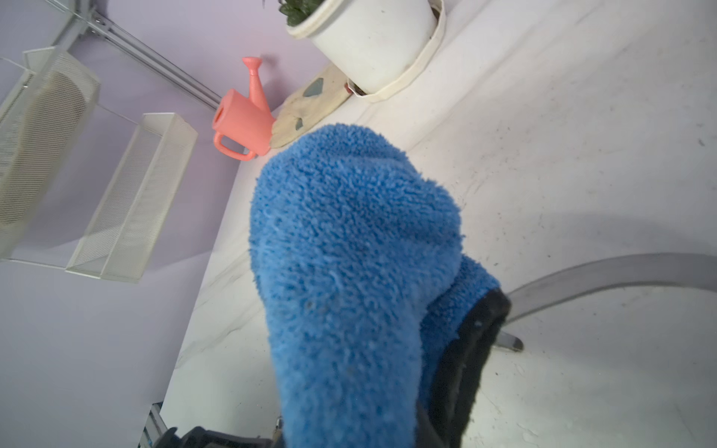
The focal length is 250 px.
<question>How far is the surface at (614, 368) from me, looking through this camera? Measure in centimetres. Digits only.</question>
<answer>14.7</answer>
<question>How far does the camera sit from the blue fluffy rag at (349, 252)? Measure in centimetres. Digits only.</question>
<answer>6.2</answer>
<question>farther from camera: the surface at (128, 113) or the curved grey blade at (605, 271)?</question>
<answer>surface at (128, 113)</answer>
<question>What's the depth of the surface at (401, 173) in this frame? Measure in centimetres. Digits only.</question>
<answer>7.6</answer>
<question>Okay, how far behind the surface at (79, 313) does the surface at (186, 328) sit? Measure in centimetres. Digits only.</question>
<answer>13.0</answer>
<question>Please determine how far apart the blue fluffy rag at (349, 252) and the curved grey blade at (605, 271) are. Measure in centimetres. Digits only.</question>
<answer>19.1</answer>
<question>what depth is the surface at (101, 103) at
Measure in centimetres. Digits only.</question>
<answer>54.9</answer>
